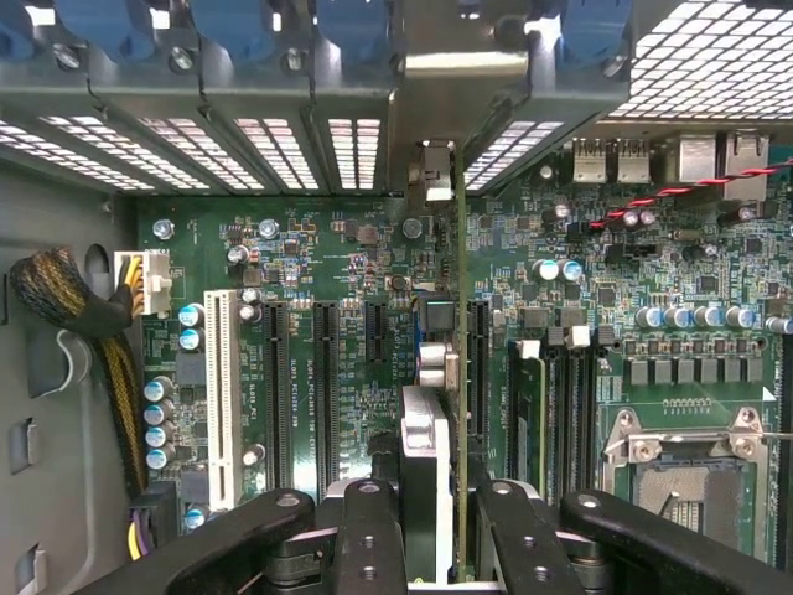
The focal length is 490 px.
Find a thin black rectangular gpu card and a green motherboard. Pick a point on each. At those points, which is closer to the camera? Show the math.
Thin black rectangular gpu card: at (445, 471), depth: about 11.8 cm
Green motherboard: at (335, 322), depth: about 20.0 cm
Depths: 11.8 < 20.0
Closer to the camera: thin black rectangular gpu card
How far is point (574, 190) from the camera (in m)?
0.204
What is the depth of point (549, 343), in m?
0.188
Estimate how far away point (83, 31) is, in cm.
7.9
